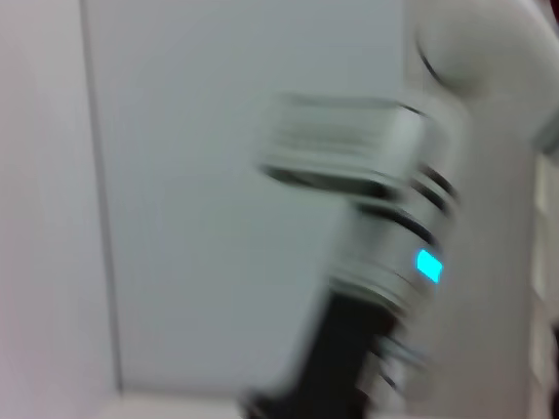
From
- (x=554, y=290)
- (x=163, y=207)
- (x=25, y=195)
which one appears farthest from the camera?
(x=554, y=290)

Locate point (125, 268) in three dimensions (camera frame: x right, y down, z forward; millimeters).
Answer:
(-209, 81, 856)

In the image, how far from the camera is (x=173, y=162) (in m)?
0.822

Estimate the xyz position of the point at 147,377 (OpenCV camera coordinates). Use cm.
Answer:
(-18.4, 23.4, 87.8)

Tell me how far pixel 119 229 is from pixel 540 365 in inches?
53.69

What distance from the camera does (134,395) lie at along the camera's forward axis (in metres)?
0.887

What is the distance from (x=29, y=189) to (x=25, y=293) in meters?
0.111

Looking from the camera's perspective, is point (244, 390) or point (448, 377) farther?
point (448, 377)

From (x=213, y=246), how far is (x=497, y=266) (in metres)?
1.155

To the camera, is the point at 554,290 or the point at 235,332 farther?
the point at 554,290

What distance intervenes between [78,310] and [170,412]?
19.9 cm

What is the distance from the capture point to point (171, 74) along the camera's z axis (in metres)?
0.801

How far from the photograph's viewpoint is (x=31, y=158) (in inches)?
26.75

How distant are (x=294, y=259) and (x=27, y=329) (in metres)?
0.328

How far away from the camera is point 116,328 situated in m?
0.865

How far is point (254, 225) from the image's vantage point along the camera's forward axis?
82.1cm

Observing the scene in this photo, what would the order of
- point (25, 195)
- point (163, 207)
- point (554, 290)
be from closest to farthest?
1. point (25, 195)
2. point (163, 207)
3. point (554, 290)

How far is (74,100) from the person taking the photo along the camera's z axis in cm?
76.1

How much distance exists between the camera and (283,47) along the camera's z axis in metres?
0.776

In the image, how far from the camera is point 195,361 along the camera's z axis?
34.00 inches

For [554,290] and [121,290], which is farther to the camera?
[554,290]

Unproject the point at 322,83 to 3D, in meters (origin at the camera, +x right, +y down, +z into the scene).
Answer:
(0.054, -0.158, 0.778)

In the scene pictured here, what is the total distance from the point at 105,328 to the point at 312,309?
27.7 cm
